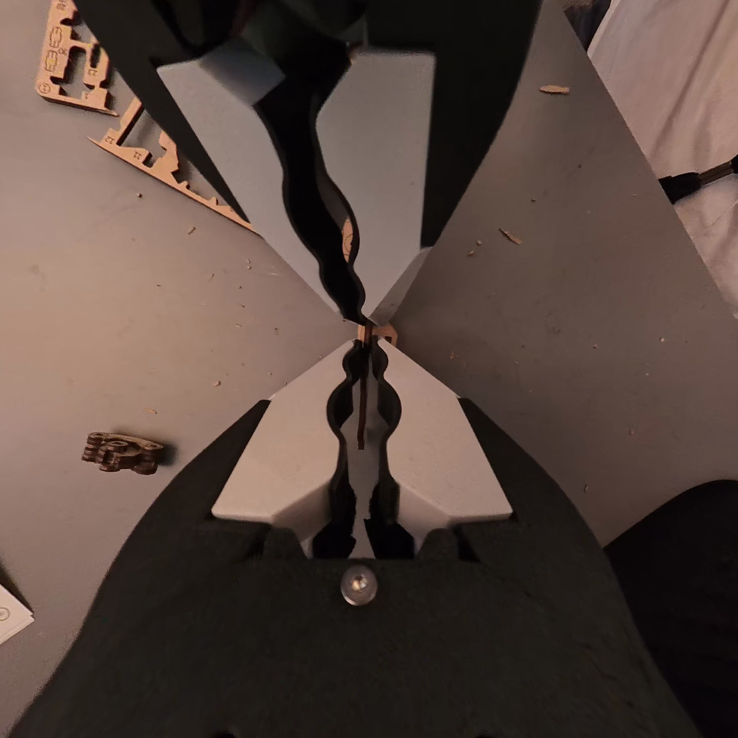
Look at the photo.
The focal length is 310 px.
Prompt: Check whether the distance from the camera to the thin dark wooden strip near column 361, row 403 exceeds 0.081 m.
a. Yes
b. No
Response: a

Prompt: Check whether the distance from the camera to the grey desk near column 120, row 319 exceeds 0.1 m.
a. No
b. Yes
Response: b

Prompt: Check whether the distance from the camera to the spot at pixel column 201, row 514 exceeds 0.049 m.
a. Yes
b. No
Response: a

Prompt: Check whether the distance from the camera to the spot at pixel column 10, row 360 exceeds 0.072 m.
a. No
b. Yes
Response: b

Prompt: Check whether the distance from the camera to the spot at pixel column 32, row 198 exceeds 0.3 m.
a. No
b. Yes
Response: a

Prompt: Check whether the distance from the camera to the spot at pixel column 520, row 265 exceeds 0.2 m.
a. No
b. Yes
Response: a

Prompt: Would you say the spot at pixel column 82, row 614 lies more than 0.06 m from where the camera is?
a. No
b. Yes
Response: b

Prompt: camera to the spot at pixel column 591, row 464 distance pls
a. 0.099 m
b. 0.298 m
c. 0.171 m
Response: c

